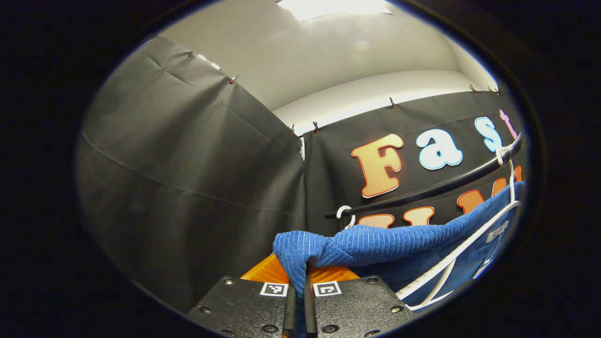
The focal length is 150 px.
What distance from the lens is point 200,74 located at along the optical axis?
1.333 ft

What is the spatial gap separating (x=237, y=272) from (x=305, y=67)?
221.0 centimetres

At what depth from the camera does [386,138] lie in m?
0.658

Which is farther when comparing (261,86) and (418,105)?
(261,86)

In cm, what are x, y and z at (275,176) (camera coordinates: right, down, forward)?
(-11.4, 3.0, 69.3)

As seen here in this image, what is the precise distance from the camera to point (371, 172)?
64.5 cm

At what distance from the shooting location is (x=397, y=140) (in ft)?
2.022

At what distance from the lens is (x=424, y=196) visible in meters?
0.171

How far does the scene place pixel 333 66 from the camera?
147.1 cm

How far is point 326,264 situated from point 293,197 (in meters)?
0.685

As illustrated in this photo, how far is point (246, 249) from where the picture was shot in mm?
426

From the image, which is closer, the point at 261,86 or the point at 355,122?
the point at 355,122

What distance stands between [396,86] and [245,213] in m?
1.926

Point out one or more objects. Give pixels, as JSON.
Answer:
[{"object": "blue garment", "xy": [375, 244]}]

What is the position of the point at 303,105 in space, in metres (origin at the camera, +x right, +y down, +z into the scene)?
(0.049, -1.091, 2.005)

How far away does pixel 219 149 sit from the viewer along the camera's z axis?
464mm

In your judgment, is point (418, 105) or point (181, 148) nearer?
point (181, 148)

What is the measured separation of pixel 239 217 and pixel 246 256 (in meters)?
0.161
